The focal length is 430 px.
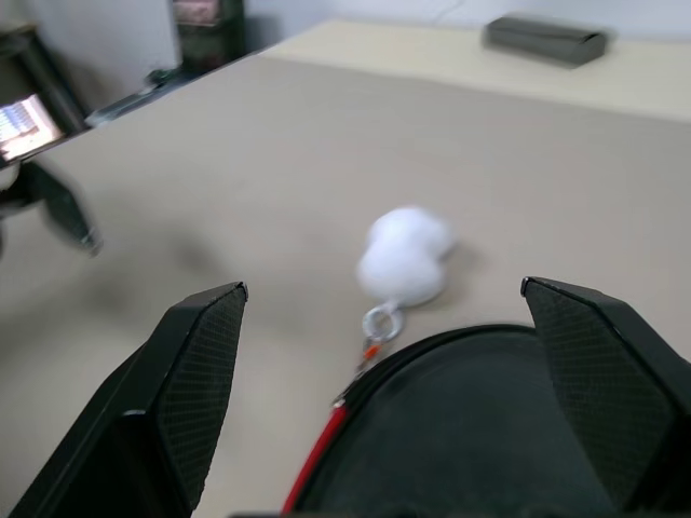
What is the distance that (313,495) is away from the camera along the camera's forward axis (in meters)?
0.209

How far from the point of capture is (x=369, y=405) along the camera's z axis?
236 millimetres

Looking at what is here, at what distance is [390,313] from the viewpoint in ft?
0.944

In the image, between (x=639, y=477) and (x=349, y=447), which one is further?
(x=349, y=447)

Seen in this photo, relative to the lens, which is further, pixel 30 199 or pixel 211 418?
pixel 30 199

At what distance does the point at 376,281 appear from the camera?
0.291 metres

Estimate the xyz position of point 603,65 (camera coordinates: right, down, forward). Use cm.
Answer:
(34.4, -25.4, 55.0)

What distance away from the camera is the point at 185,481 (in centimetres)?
6.6

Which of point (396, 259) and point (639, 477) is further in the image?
point (396, 259)

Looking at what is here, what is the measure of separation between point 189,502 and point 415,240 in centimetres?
24.2

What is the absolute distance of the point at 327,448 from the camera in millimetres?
223

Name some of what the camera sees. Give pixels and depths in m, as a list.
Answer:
- pom-pom (409, 254): 0.290 m

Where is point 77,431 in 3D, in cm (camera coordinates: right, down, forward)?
(-3.6, 2.4, 5.8)

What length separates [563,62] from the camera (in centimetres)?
55.9

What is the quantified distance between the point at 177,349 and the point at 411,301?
0.232 meters

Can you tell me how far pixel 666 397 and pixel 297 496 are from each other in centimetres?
19.1

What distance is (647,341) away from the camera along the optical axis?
69 mm

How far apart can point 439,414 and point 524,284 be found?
139 mm
